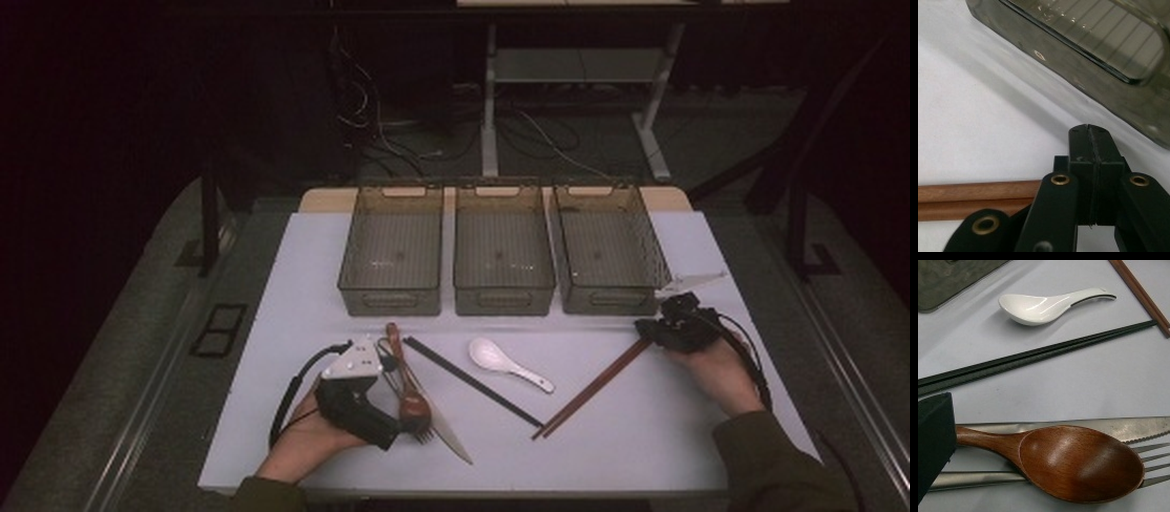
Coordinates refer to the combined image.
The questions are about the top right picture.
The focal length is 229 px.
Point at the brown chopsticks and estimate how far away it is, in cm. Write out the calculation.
Position in the image: (936, 202)
Opposite edges: (939, 184), (941, 219)
Apparent size = √((941 − 939)² + (219 − 184)²) = 35 px
Real size ≈ 1.5 cm
Depth = focal length × real size ÷ apparent size = 229 × 1.5 ÷ 35 = 9.8 cm
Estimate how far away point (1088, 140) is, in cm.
8.5
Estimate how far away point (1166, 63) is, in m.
0.07
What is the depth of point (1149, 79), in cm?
8.5
